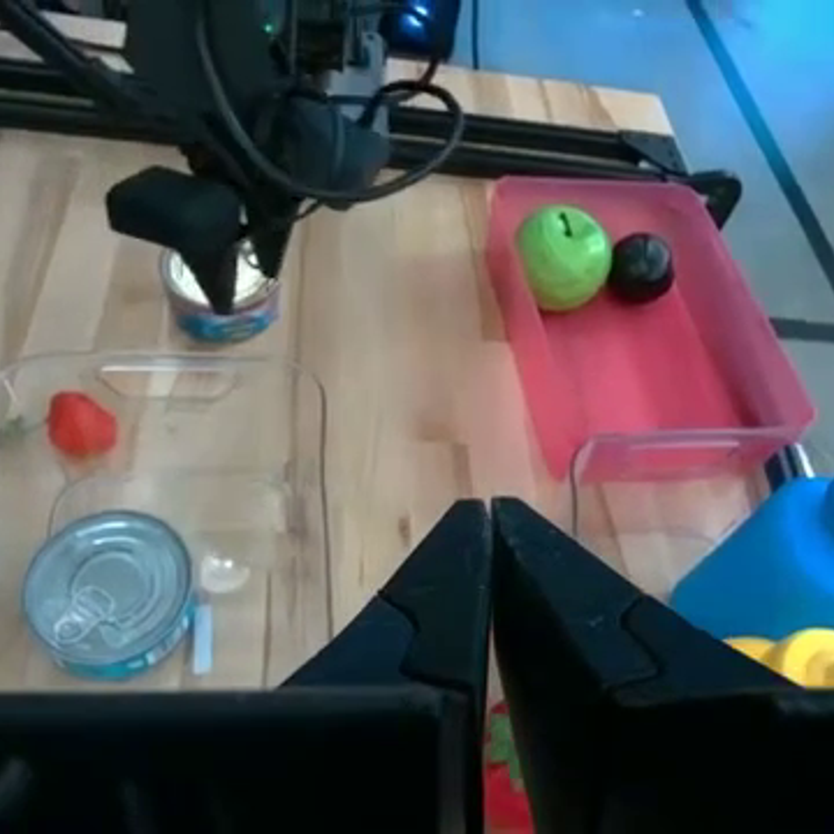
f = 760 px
Question: Do you know how wide the green apple is? Measure in m. Roughly is fine. Tell me briefly.
Answer: The estimated width of the green apple is 0.07 metres.

Question: Range to the can at <107, 580>? Measure in m. Roughly is fine. Tell me briefly.
Answer: The depth of the can at <107, 580> is 0.40 metres.

Question: Please tell me the depth of the green apple as seen from the camera. Measure in m. Roughly is fine. Tell me briefly.
Answer: The estimated depth of the green apple from the camera is 0.57 metres.

